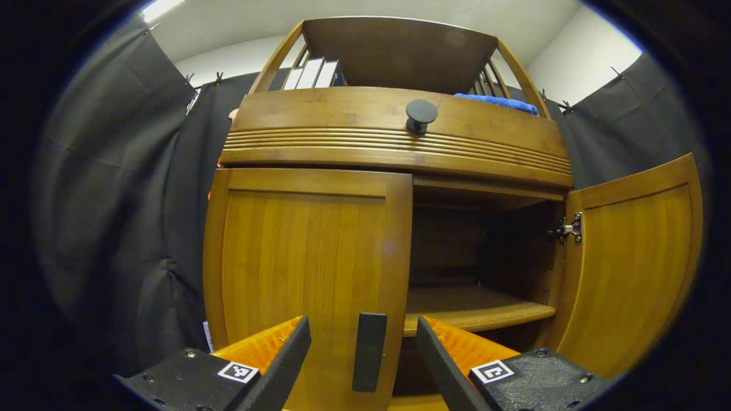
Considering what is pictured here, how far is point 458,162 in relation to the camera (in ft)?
0.88

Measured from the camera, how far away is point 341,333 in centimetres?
23.7

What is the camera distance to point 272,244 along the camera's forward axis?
259mm

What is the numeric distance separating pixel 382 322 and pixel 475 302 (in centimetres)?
26.5

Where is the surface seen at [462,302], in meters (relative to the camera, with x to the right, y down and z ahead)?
(0.190, 0.215, 0.376)

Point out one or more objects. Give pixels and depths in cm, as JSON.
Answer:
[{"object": "inner shelf", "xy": [474, 305], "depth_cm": 35.1}, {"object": "black handle", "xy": [369, 351], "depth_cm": 20.4}, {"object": "wooden shoe cabinet", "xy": [396, 143], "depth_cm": 27.8}, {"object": "round black knob", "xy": [420, 113], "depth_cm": 24.7}, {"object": "blue cloth", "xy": [499, 102], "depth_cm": 32.2}]

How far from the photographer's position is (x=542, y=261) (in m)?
0.32

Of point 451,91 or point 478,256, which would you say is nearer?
point 478,256

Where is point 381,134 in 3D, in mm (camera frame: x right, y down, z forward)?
(21, -106, 282)

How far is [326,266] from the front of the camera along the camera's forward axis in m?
0.25

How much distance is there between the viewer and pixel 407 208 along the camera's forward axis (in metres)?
0.26

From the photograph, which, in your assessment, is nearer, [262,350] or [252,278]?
[262,350]

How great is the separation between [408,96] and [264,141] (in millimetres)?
222

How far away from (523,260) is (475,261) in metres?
0.21

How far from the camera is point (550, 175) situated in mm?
258

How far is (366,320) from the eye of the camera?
0.21 m

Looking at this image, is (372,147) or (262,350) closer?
(262,350)

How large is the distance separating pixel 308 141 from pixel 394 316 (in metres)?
0.27
